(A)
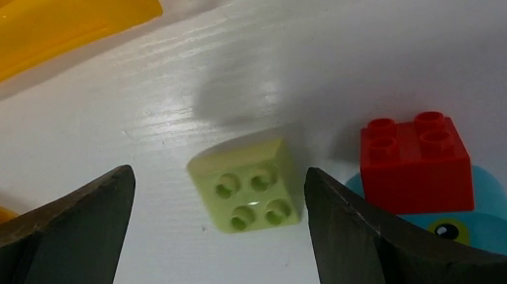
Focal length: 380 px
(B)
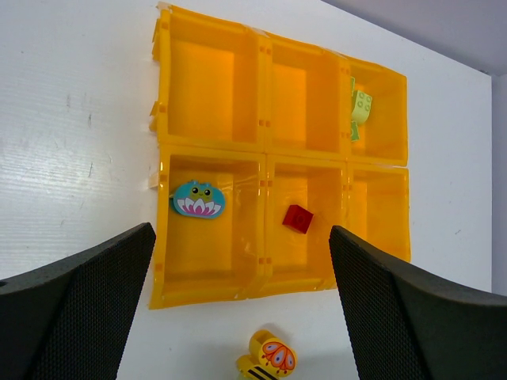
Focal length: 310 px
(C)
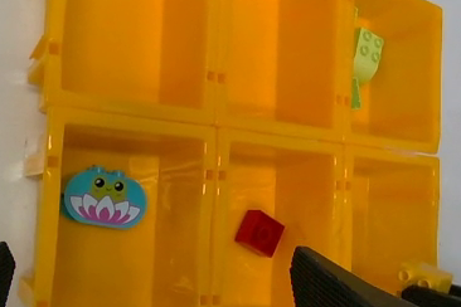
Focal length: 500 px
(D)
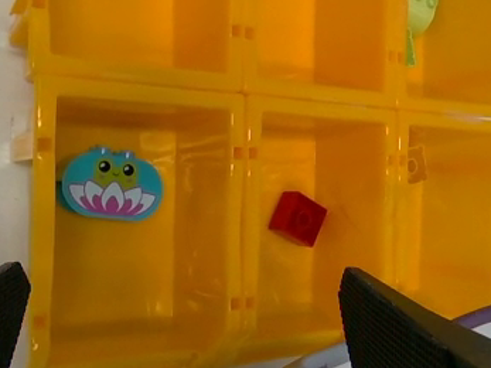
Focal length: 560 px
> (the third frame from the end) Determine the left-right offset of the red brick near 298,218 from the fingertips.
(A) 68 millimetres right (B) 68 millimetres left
(A)
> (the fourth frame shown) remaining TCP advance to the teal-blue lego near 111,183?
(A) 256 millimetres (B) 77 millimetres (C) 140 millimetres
(C)
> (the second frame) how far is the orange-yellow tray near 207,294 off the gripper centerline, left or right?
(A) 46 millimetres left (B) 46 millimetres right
(A)
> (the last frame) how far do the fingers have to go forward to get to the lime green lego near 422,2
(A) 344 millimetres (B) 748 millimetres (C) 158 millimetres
(A)
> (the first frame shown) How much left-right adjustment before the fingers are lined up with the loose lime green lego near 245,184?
11 millimetres right
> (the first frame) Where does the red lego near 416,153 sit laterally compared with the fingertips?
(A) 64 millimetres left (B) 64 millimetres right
(B)
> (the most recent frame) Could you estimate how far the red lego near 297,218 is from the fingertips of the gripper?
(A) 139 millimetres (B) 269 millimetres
(B)
